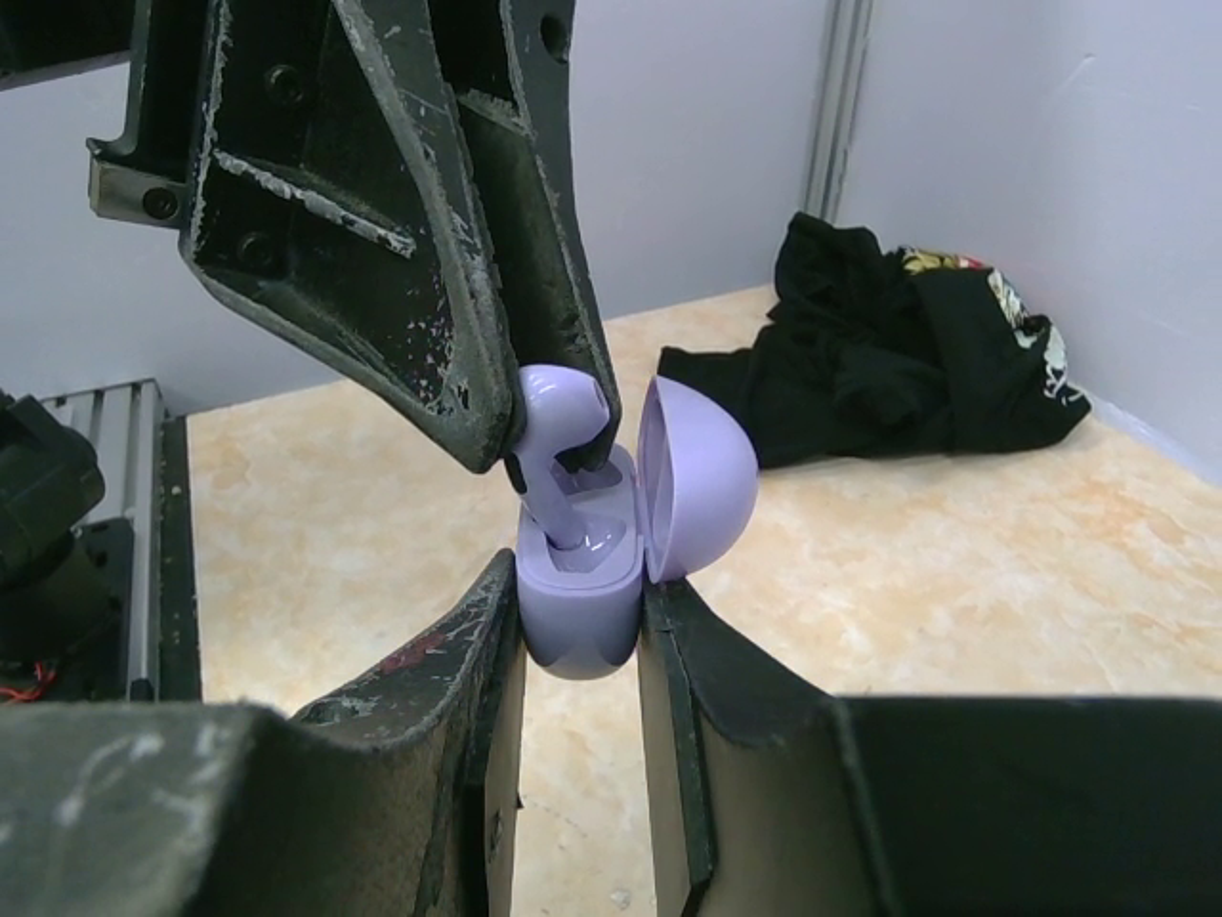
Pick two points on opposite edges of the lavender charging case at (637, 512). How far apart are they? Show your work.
Physical span: about 4.8 cm
Edge pixels: (526, 634), (726, 415)
Span in the image = sqrt((726 - 526)^2 + (634 - 415)^2) = 297 px
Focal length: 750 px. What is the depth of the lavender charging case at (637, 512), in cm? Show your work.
Distance = focal length * physical span / span in the image = 750 * 4.8 / 297 = 12.1 cm
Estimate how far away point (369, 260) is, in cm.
12.5
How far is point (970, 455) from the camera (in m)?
0.593
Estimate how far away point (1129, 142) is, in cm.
57.1
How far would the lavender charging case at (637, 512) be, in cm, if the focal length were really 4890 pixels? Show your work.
Distance = focal length * physical span / span in the image = 4890 * 4.8 / 297 = 79.0 cm
